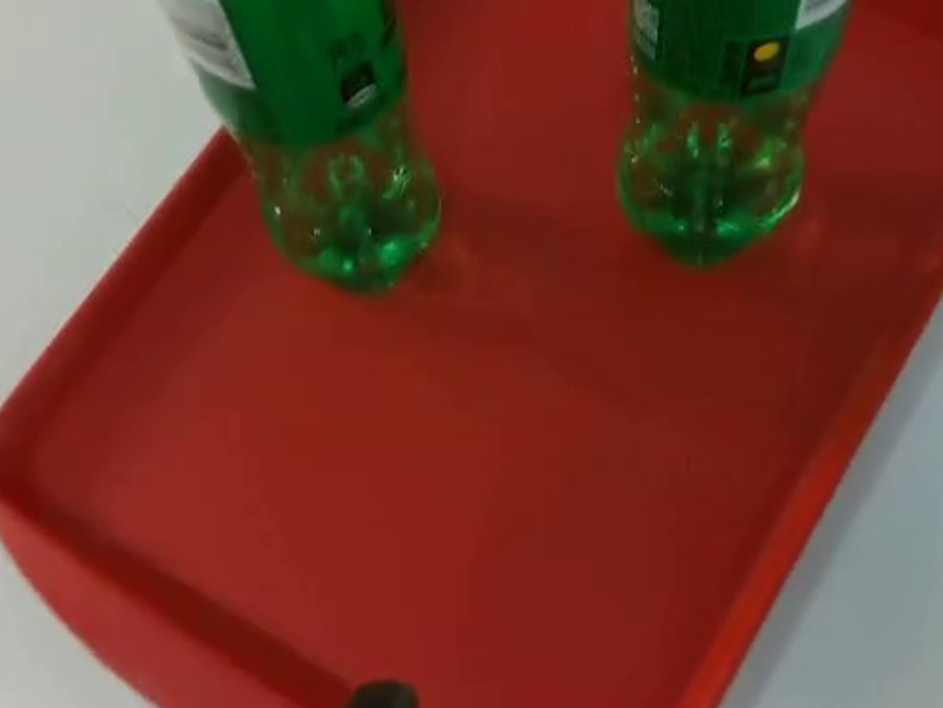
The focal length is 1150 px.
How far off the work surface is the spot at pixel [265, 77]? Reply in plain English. Relative to the work surface, the height of the spot at pixel [265, 77] is 130 millimeters.
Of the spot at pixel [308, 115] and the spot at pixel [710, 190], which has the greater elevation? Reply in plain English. The one that's higher is the spot at pixel [308, 115].
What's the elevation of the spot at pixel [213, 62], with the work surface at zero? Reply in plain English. Relative to the work surface, the height of the spot at pixel [213, 62] is 132 millimeters.
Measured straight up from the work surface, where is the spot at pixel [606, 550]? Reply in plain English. Measured up from the work surface, the spot at pixel [606, 550] is at 0 millimeters.
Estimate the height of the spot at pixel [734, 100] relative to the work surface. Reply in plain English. Relative to the work surface, the height of the spot at pixel [734, 100] is 96 millimeters.
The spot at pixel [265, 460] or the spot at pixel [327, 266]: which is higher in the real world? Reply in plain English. The one that's higher is the spot at pixel [327, 266].
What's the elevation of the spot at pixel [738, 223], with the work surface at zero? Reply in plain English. Relative to the work surface, the height of the spot at pixel [738, 223] is 28 millimeters.
